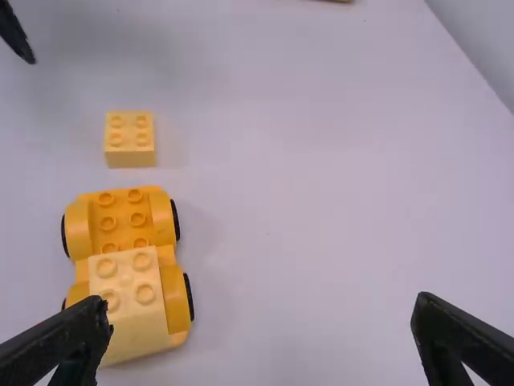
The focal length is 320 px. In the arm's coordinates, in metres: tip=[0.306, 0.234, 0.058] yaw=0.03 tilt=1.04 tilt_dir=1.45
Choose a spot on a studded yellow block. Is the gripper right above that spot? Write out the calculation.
Studded yellow block: pixel (129, 141)
Spot straight below the gripper: (219, 352)
Error right in the image: about -0.072 m
Error up in the image: about 0.125 m
Image right, in the arm's axes = (cos(yaw), sin(yaw)) = (cos(0.03), sin(0.03)) = (1.000, 0.030)
Image up, in the arm's axes = (-sin(yaw), cos(yaw)) = (-0.030, 1.000)
Move = error right * image right + error up * image up = -0.072 * (1.000, 0.030) + 0.125 * (-0.030, 1.000) = (-0.076, 0.123) m
Goal = tip + move = (0.306, 0.234) + (-0.076, 0.123) = (0.230, 0.357) m
Length of the move = sqrt((-0.076)^2 + 0.123^2) = 0.145 m
Lined up (within 0.02 m)? 0.145 >= 0.02, so no
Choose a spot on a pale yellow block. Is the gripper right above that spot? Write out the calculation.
Pale yellow block: pixel (125, 277)
Spot straight below the gripper: (219, 352)
Error right in the image: about -0.052 m
Error up in the image: about 0.027 m
Image right, in the arm's axes = (cos(yaw), sin(yaw)) = (cos(0.03), sin(0.03)) = (1.000, 0.030)
Image up, in the arm's axes = (-sin(yaw), cos(yaw)) = (-0.030, 1.000)
Move = error right * image right + error up * image up = -0.052 * (1.000, 0.030) + 0.027 * (-0.030, 1.000) = (-0.053, 0.025) m
Goal = tip + move = (0.306, 0.234) + (-0.053, 0.025) = (0.253, 0.259) m
Length of the move = sqrt((-0.053)^2 + 0.025^2) = 0.059 m
Lined up (within 0.02 m)? 0.059 >= 0.02, so no
